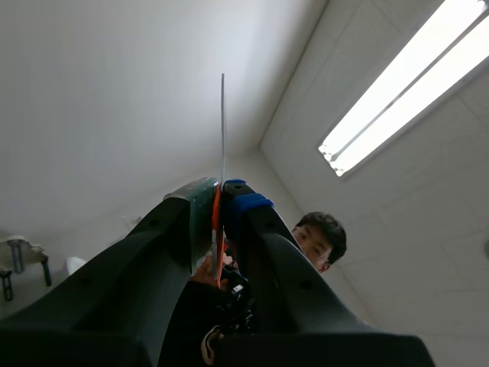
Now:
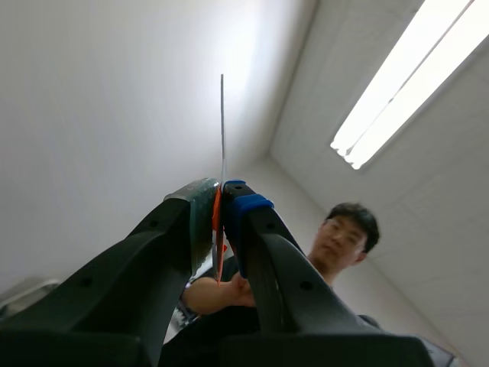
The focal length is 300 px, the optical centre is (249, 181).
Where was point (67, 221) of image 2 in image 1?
[42, 179]
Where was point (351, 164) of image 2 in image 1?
[335, 170]
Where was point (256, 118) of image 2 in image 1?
[250, 110]
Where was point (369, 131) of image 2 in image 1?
[356, 140]
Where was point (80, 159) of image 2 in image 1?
[62, 119]
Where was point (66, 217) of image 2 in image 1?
[41, 175]
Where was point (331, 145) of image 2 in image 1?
[319, 149]
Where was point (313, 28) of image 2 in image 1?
[318, 29]
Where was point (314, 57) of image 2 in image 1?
[315, 58]
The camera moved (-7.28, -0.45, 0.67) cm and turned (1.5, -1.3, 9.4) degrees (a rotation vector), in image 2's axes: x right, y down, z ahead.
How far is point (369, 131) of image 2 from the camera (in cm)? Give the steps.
In image 1: (356, 140)
Lens distortion: small
Without the rotation = (356, 140) rotated by (-1.5, 1.3, -9.4) degrees = (356, 130)
Disparity in x = 356 - 369 = -13 px
Pixels from centre = 356 - 249 = 107 px
Depth = (focal length * move right - pixels from centre * move ahead) / disparity = (300 * (-7.28) - 107 * 0.67) / (-13) = (-2184 - 71.69) / (-13) = -2255.69 / (-13) = 173.5 cm
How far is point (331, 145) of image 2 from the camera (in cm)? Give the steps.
In image 1: (319, 149)
Lens distortion: small
Without the rotation = (319, 149) rotated by (-1.5, 1.3, -9.4) degrees = (320, 145)
Disparity in x = 320 - 331 = -11 px
Pixels from centre = 320 - 249 = 71 px
Depth = (focal length * move right - pixels from centre * move ahead) / disparity = (300 * (-7.28) - 71 * 0.67) / (-11) = (-2184 - 47.57) / (-11) = -2231.57 / (-11) = 202.9 cm
